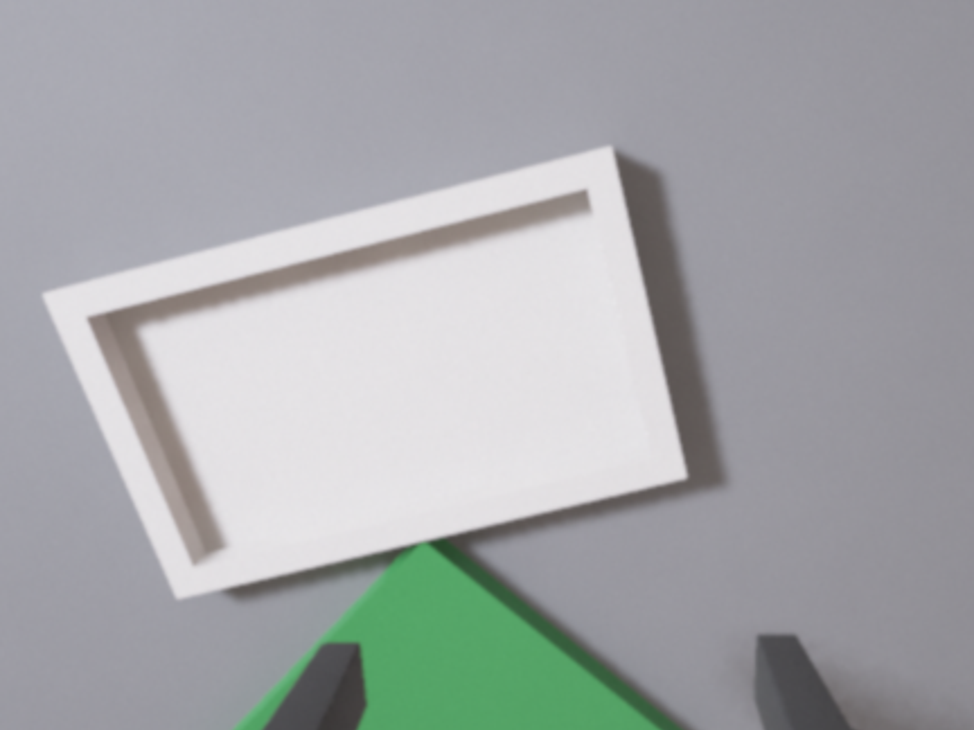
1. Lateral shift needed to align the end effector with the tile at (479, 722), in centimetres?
2.4 cm left or so.
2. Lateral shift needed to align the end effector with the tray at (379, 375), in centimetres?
4.4 cm left or so.
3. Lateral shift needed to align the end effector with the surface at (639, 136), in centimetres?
1.6 cm right or so.
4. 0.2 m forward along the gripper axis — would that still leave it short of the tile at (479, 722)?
No.
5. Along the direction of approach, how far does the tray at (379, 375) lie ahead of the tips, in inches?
Around 3.0 in to go.
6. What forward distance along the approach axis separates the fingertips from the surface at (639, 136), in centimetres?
Something like 8.0 cm.
